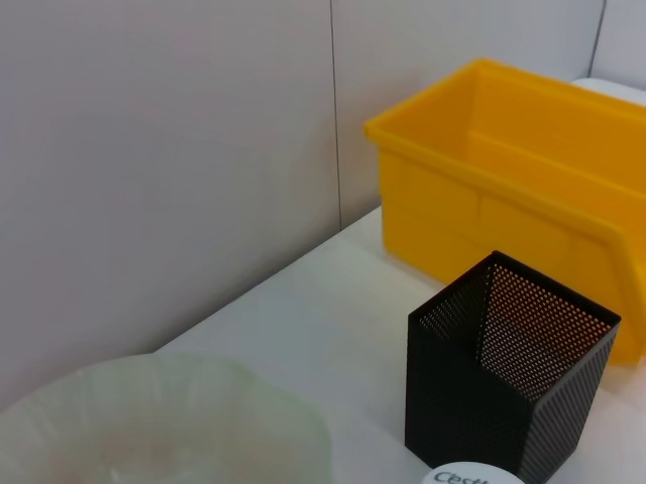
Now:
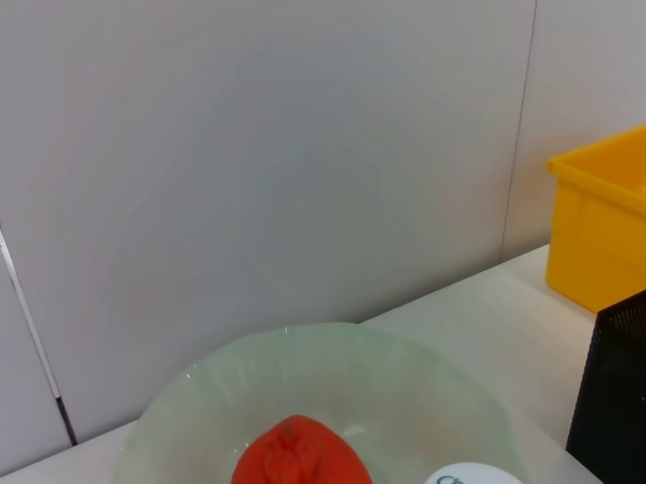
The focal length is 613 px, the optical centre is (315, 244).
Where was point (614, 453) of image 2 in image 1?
[445, 451]
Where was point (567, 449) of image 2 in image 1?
[405, 443]
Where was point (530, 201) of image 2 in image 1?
[362, 160]
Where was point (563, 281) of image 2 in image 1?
[399, 247]
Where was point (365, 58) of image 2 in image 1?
[121, 32]
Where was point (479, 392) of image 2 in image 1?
[301, 411]
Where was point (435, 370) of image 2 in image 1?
[254, 390]
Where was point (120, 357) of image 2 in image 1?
out of view
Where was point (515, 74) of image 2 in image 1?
[317, 27]
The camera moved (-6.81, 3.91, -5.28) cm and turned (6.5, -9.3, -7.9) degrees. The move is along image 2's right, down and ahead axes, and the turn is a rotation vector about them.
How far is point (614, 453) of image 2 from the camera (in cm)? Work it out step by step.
In image 1: (445, 451)
Lens distortion: small
Without the rotation = (445, 451) rotated by (-6.5, 9.3, 7.9) degrees = (524, 569)
Disparity in y = 569 - 453 = 116 px
Pixels from centre = 569 - 244 = 325 px
Depth = (focal length × move down - pixels from centre × move ahead) / disparity = (613 × 3.91 - 325 × (-5.28)) / 116 = (2396.83 - (-1716)) / 116 = 4112.83 / 116 = 35.5 cm
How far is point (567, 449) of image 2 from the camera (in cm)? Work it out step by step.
In image 1: (405, 443)
Lens distortion: small
Without the rotation = (405, 443) rotated by (-6.5, 9.3, 7.9) degrees = (481, 551)
Disparity in y = 551 - 449 = 102 px
Pixels from centre = 551 - 244 = 307 px
Depth = (focal length × move down - pixels from centre × move ahead) / disparity = (613 × 3.91 - 307 × (-5.28)) / 102 = (2396.83 - (-1620.96)) / 102 = 4017.79 / 102 = 39.4 cm
